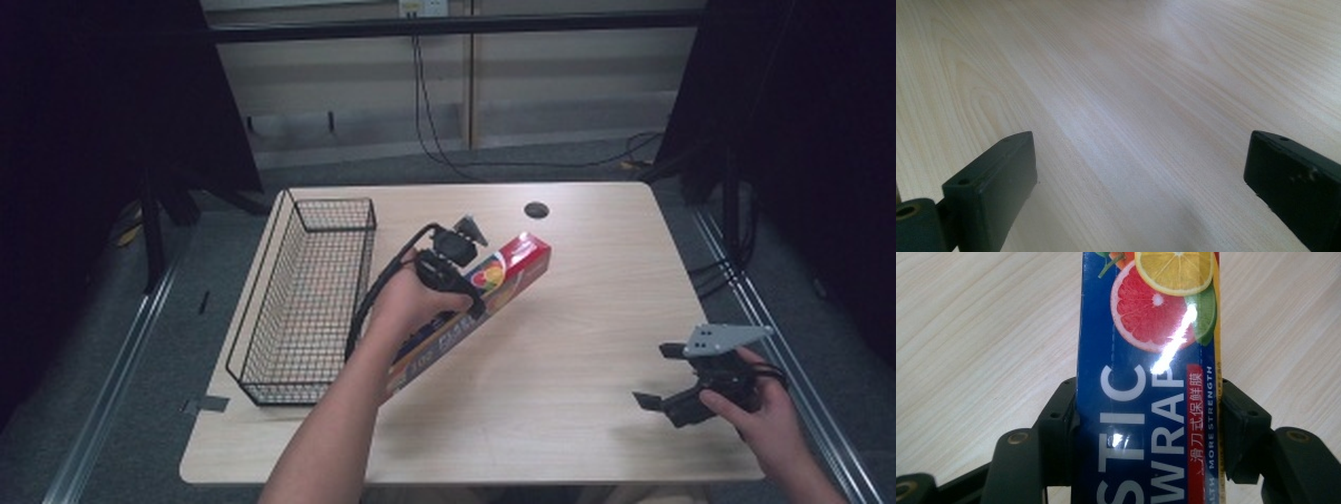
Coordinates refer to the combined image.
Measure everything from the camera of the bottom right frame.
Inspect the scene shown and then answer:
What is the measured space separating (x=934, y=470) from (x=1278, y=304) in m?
0.342

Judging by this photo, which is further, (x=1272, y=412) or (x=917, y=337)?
(x=1272, y=412)

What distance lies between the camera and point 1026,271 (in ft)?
0.699

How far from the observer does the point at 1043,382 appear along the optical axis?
0.206m

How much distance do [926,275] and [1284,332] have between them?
33.0 cm

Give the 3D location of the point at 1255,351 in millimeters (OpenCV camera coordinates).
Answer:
(131, -26, 230)

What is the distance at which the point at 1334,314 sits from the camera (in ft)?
0.796

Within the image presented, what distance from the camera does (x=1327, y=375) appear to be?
0.236 metres

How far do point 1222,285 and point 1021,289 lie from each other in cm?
18.7

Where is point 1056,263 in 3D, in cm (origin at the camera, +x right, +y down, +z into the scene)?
(-5.6, -10.3, 21.7)

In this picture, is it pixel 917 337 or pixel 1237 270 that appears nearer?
pixel 917 337

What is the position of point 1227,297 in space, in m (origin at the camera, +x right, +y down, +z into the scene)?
(0.106, -0.078, 0.232)

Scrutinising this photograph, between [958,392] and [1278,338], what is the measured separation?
294 mm

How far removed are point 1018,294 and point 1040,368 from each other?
6.8cm

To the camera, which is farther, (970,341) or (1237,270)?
(1237,270)

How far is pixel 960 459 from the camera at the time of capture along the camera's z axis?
7.62 inches

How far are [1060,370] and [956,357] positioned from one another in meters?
0.086

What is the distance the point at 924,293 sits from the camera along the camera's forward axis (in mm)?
202

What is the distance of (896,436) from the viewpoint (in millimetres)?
190

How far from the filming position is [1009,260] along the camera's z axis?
0.697ft

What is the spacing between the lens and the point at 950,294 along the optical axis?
8.04 inches
